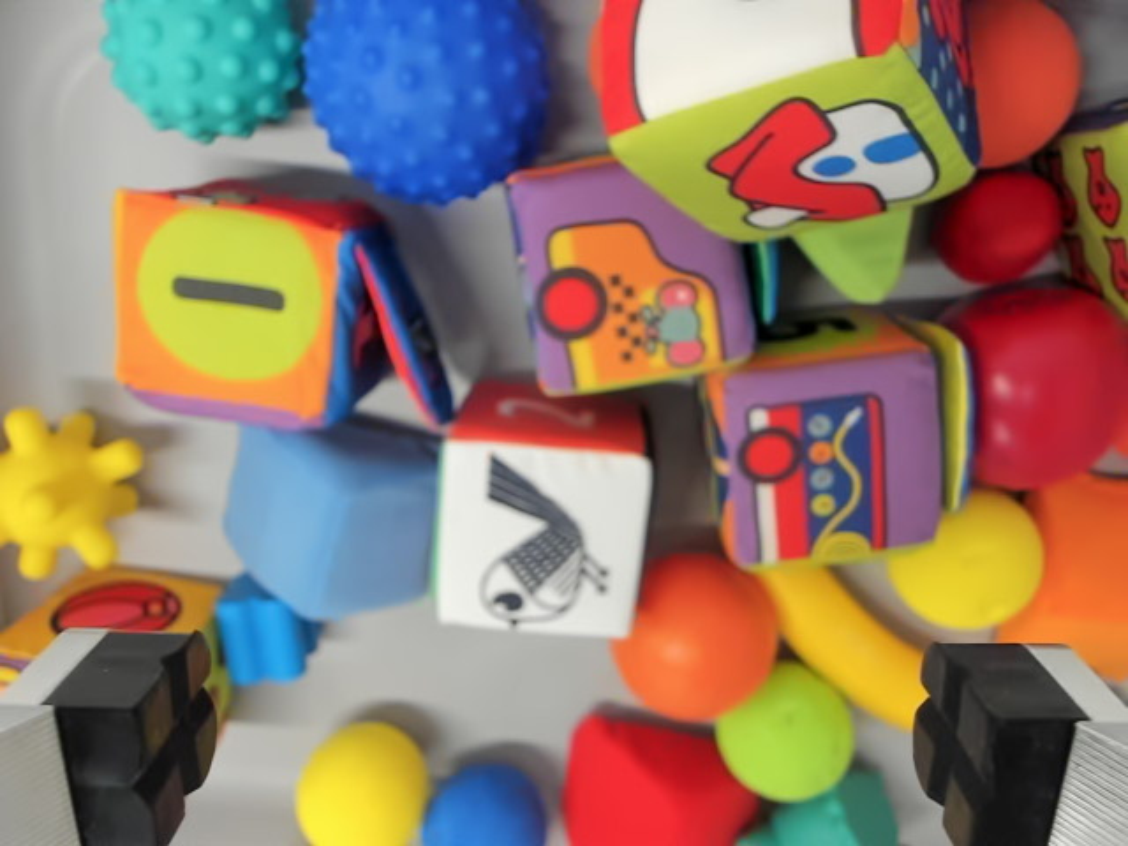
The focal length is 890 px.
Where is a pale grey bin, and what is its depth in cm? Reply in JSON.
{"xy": [53, 124], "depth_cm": 37.5}
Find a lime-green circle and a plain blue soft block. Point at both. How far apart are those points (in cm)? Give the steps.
Lime-green circle: pixel (238, 300), depth ≈ 32.0 cm
Plain blue soft block: pixel (335, 517), depth ≈ 37.1 cm
Offset in the image plane ≈ 8.5 cm
Depth offset = 37.1 - 32.0 = 5.1 cm
Total distance = sqrt(offset in the image plane^2 + depth offset^2) = sqrt(8.5^2 + 5.1^2) = 9.9 cm
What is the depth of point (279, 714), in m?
0.458
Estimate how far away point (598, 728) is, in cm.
43.7
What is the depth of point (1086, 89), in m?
0.359
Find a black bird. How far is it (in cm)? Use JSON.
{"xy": [543, 534], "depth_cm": 34.1}
